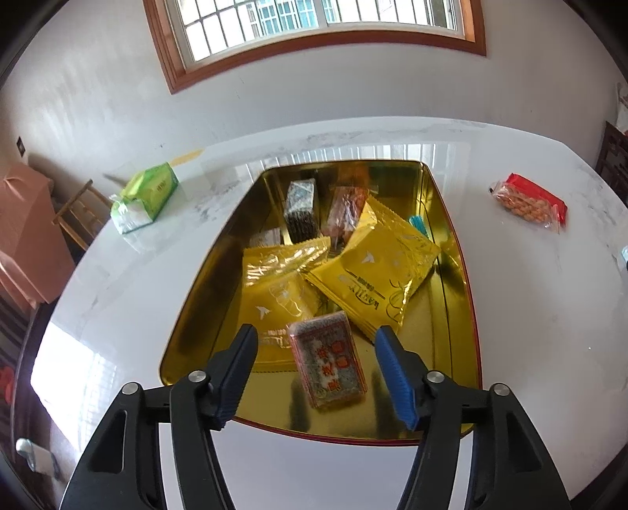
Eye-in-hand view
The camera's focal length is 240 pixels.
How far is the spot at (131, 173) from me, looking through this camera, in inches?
43.0

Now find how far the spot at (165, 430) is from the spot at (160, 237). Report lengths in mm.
266

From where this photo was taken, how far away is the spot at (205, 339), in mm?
156

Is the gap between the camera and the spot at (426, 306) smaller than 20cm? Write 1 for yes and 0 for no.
1

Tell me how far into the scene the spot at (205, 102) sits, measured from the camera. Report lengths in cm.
86.2

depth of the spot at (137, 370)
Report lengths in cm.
16.6

